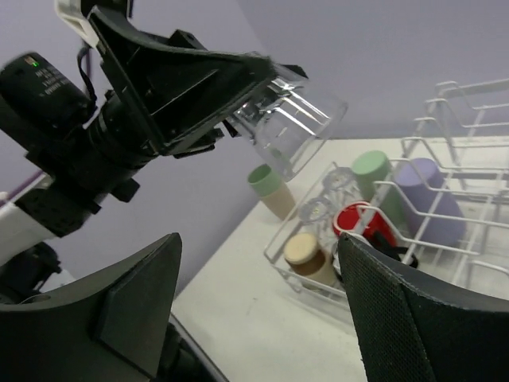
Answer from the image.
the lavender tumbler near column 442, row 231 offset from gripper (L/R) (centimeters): 27.5 right
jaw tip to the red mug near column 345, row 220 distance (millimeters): 397
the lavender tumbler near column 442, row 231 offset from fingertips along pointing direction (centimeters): 17.7
